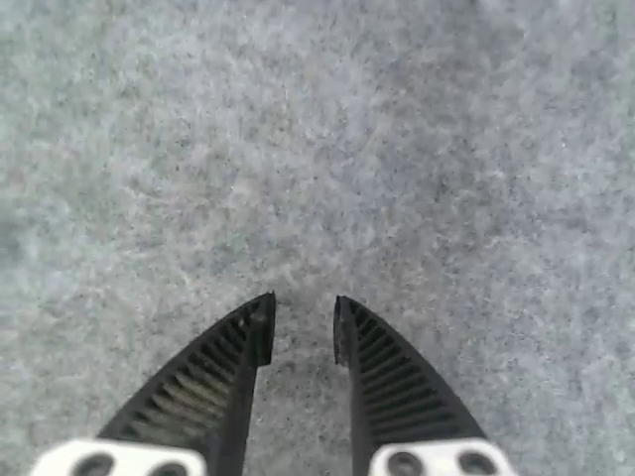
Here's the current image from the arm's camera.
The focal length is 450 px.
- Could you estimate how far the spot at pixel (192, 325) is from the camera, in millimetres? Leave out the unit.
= 133
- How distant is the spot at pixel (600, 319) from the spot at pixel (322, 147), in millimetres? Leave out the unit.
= 108
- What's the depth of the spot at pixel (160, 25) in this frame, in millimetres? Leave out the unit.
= 138
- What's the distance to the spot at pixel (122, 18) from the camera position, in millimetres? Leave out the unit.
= 136
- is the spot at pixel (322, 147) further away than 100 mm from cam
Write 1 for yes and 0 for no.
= 1
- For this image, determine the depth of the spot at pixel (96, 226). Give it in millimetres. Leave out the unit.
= 132
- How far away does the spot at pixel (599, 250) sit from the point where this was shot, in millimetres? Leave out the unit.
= 151
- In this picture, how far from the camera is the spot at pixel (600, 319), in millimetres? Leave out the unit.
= 149
